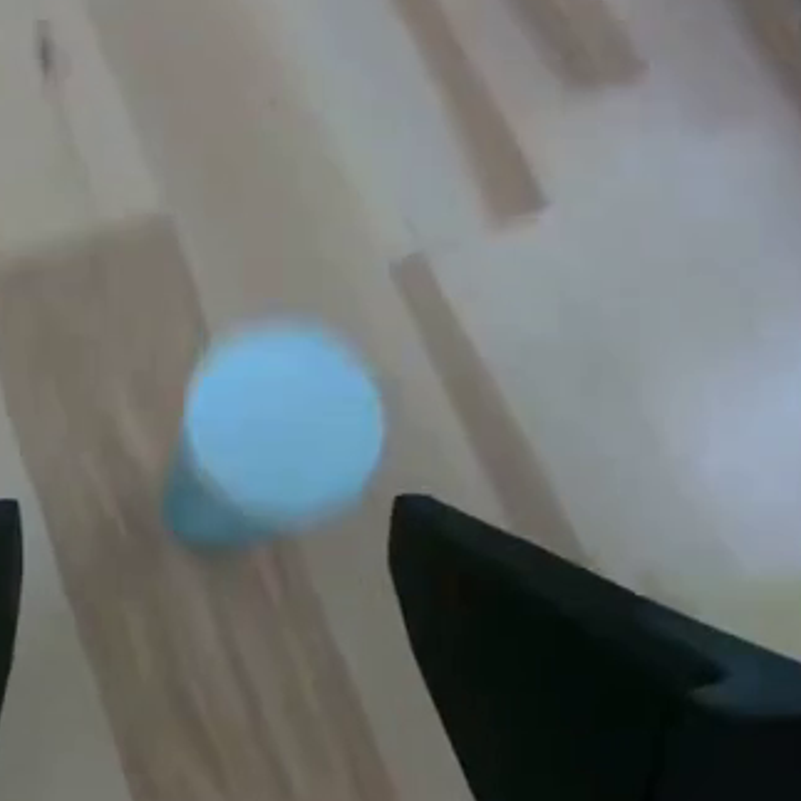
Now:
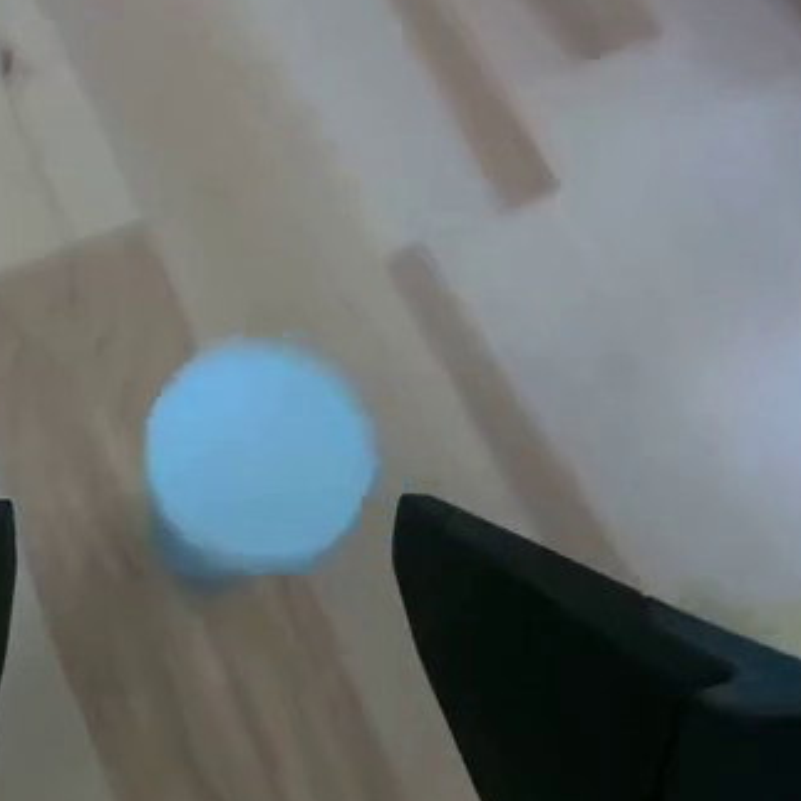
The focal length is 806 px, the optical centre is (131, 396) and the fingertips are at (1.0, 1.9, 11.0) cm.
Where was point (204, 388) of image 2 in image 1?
[237, 363]
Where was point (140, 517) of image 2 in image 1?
[151, 488]
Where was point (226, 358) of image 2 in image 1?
[257, 342]
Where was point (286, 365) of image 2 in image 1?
[317, 350]
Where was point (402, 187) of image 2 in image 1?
[408, 198]
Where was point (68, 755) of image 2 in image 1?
[76, 705]
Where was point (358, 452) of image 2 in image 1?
[371, 433]
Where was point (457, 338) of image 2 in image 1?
[451, 342]
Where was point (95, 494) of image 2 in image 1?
[108, 464]
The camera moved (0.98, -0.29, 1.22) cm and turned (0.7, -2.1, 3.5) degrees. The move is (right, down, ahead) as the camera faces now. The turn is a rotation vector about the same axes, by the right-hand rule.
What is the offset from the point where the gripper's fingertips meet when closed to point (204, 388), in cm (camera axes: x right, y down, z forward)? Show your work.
Match in image 1: (237, 363)
Lens distortion: small
With the camera's turn undone = (237, 363) rotated by (-0.7, 2.1, -3.5) degrees = (265, 365)
Disparity in x = 265 − 204 = 61 px
Pixels from centre = 265 − 131 = 134 px
Depth = (focal length × move right − pixels from centre × move ahead) ÷ disparity = (806 × 0.98 − 134 × 1.22) ÷ 61 = (789.88 − 163.48) ÷ 61 = 626.4 ÷ 61 = 10.3 cm
Right of the camera = (x − centre x) × depth ÷ focal length = (204 − 131) × 10.3 ÷ 806 = 0.9 cm
Down from the camera = (y − centre y) × depth ÷ focal length = (388 − 396) × 10.3 ÷ 806 = -0.1 cm
Offset = (right, down, depth) − fingertips = (0.9, -0.1, 10.3) − (1.0, 1.9, 11.0) = (-0.1, -2.0, -0.7) cm
Between the fingers? no
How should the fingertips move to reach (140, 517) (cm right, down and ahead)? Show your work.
Match in image 1: (151, 488)
Lens distortion: small
With the camera's turn undone = (151, 488) rotated by (-0.7, 2.1, -3.5) degrees = (187, 496)
Disparity in x = 187 − 140 = 47 px
Pixels from centre = 187 − 131 = 56 px
Depth = (focal length × move right − pixels from centre × move ahead) ÷ disparity = (806 × 0.98 − 56 × 1.22) ÷ 47 = (789.88 − 68.32) ÷ 47 = 721.56 ÷ 47 = 15.4 cm
Right of the camera = (x − centre x) × depth ÷ focal length = (140 − 131) × 15.4 ÷ 806 = 0.2 cm
Down from the camera = (y − centre y) × depth ÷ focal length = (517 − 396) × 15.4 ÷ 806 = 2.3 cm
Offset = (right, down, depth) − fingertips = (0.2, 2.3, 15.4) − (1.0, 1.9, 11.0) = (-0.8, 0.4, 4.4) cm
Between the fingers? no
